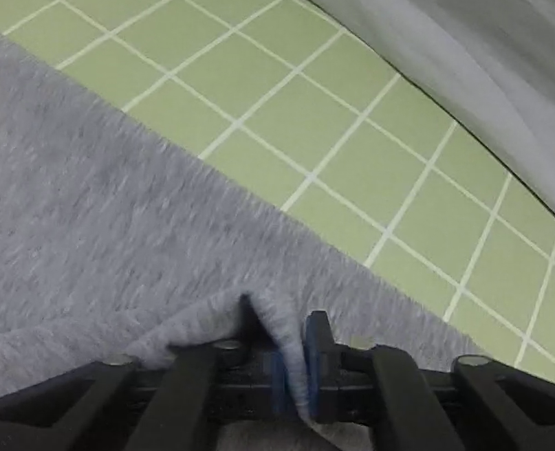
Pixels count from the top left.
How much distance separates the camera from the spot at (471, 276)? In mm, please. 214 mm from the camera.
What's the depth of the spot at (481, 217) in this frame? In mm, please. It's about 230 mm away.
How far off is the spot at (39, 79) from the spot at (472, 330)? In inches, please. approx 8.2 in
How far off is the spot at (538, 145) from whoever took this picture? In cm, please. The spot at (538, 145) sits about 23.9 cm away.
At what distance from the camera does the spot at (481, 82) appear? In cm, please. It's about 24.2 cm away.
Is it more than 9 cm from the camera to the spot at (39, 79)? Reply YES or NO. YES.
